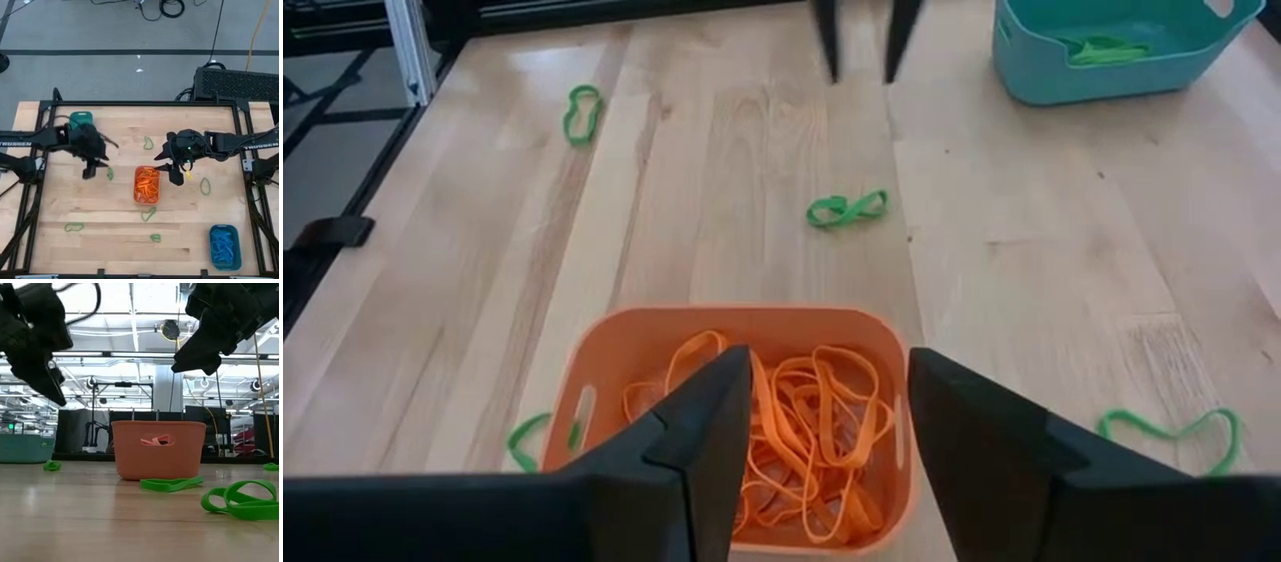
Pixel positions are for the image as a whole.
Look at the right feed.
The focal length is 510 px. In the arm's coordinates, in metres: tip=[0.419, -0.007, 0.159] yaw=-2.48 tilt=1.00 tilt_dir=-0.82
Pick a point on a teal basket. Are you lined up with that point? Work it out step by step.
Teal basket: at (1108, 45)
Where the gripper would land if lowered vertically: (849, 502)
Error right in the picture ≈ 0.230 m
Error up in the picture ≈ 0.342 m
Picture right, in the arm's axes = (cos(yaw), sin(yaw)) = (cos(-2.48), sin(-2.48)) = (-0.789, -0.614)
Picture up, in the arm's axes = (-sin(yaw), cos(yaw)) = (0.614, -0.789)
Move = error right · picture right + error up · picture up = 0.230 · (-0.789, -0.614) + 0.342 · (0.614, -0.789) = (0.029, -0.411) m
New position = tip + move = (0.419, -0.007) + (0.029, -0.411) = (0.448, -0.418) m
Distance to move = √(0.029² + (-0.411)²) = 0.412 m
Lined up (within 0.02 m)? 0.412 ≥ 0.02, so no
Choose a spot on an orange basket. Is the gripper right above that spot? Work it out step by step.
Orange basket: at (884, 347)
Where the gripper would land if lowered vertically: (849, 502)
Error right in the picture ≈ 0.021 m
Error up in the picture ≈ 0.064 m
Picture right, in the arm's axes = (cos(yaw), sin(yaw)) = (cos(-2.48), sin(-2.48)) = (-0.789, -0.614)
Picture up, in the arm's axes = (-sin(yaw), cos(yaw)) = (0.614, -0.789)
Move = error right · picture right + error up · picture up = 0.021 · (-0.789, -0.614) + 0.064 · (0.614, -0.789) = (0.023, -0.063) m
New position = tip + move = (0.419, -0.007) + (0.023, -0.063) = (0.442, -0.070) m
Distance to move = √(0.023² + (-0.063)²) = 0.067 m
Lined up (within 0.02 m)? 0.067 ≥ 0.02, so no
